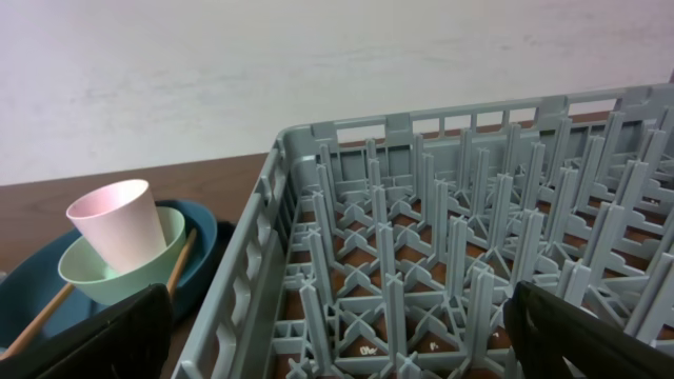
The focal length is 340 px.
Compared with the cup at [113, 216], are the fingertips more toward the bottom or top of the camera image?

bottom

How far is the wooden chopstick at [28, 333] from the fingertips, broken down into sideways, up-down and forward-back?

9.1 in left, 5.3 in down and 4.5 in forward

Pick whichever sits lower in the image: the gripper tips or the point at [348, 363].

the point at [348, 363]

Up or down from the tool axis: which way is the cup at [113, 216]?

down

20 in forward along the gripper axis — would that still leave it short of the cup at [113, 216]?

no

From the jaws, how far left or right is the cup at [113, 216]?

8.1 in left

